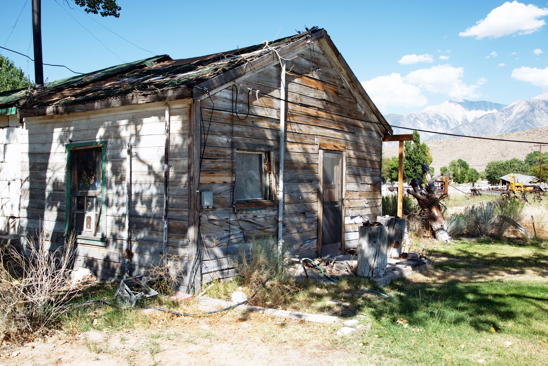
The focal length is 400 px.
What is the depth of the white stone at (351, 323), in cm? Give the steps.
Endpoints: (343, 323), (358, 322)
Physical span ≈ 19.0 cm
Span in the image = √((358 − 343)² + (323 − 322)²) = 15 px
Depth = focal length × physical span / span in the image = 400 × 19.0 / 15 = 506.7 cm
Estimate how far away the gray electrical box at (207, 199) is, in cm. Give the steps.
Endpoints: (207, 191), (207, 208)
Physical span ≈ 25.3 cm
Span in the image = 208 − 191 = 17 px
Depth = focal length × physical span / span in the image = 400 × 25.3 / 17 = 595.3 cm
